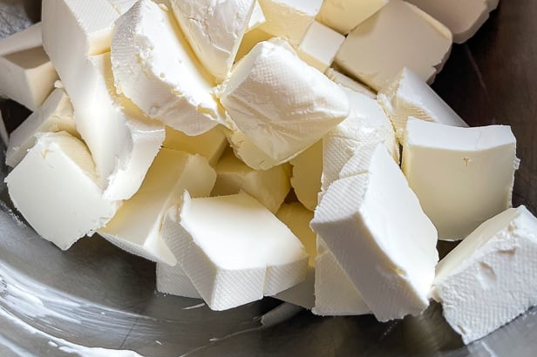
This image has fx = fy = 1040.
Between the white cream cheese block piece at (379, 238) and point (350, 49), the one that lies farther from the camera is point (350, 49).
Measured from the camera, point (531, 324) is two hundred fifty-three millimetres away.
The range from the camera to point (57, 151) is two hundred eighty-nine millimetres.
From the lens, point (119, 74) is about two hundred eighty-two millimetres away.
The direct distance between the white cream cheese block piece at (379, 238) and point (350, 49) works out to ninety-one millimetres.
